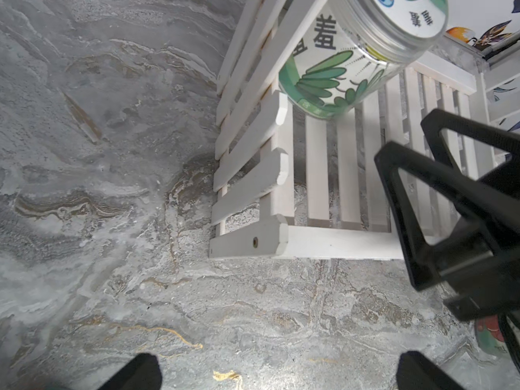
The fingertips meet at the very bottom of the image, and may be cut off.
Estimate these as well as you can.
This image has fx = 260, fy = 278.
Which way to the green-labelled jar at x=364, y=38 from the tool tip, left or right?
right

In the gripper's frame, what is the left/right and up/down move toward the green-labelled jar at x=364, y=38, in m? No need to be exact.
0.05 to the right, then 0.11 up

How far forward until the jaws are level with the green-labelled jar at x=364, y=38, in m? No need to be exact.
0.11

